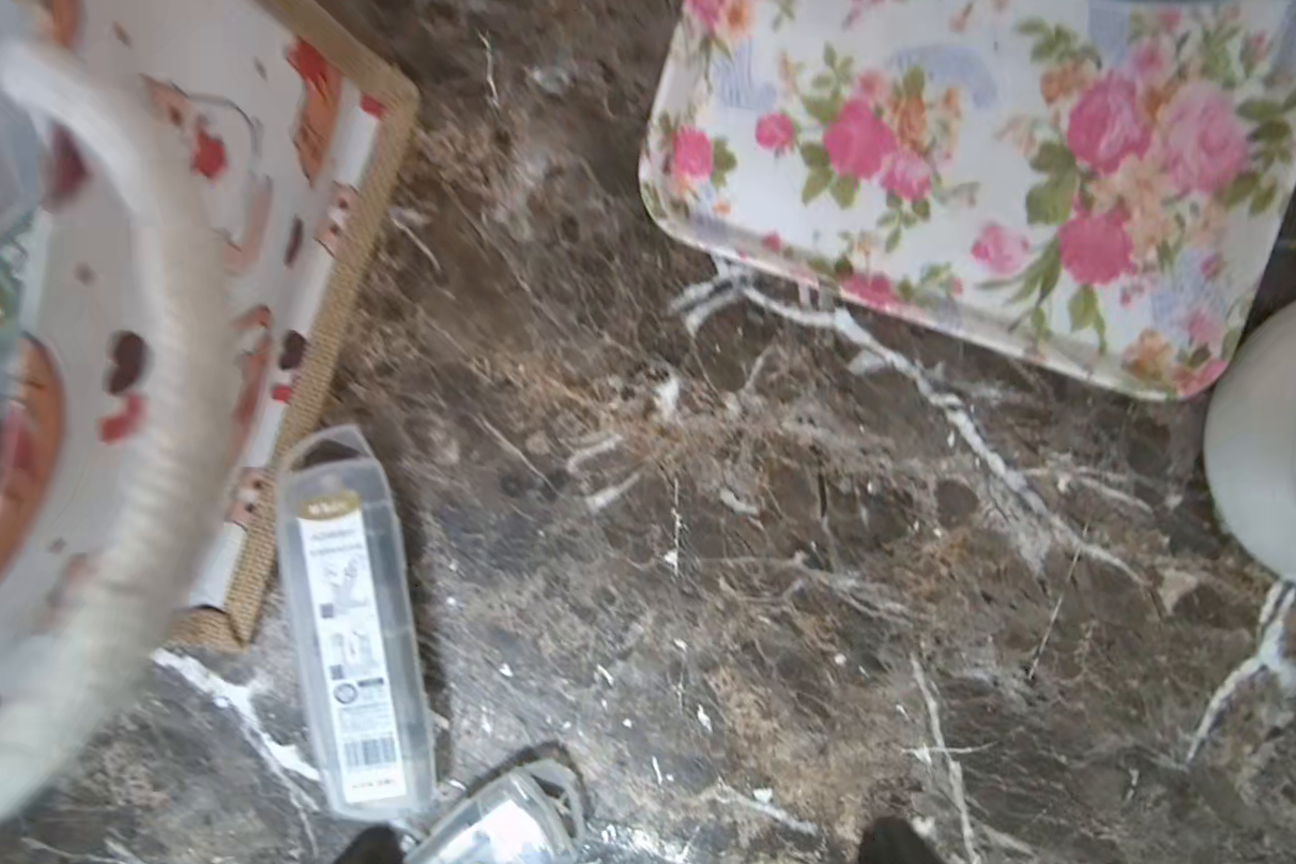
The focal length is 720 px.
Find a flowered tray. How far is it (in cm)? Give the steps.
Location: (988, 148)
Endpoints: (685, 0), (1295, 178)
Apparent span = sqrt((1295 - 685)**2 + (178 - 0)**2) = 635 px
Real span ~ 21.4 cm
Distance from the camera = focal length * real span / apparent span = 720 * 21.4 / 635 = 24.3 cm
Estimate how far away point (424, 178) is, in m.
0.28
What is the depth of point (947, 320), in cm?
26.0
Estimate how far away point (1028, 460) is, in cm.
26.8
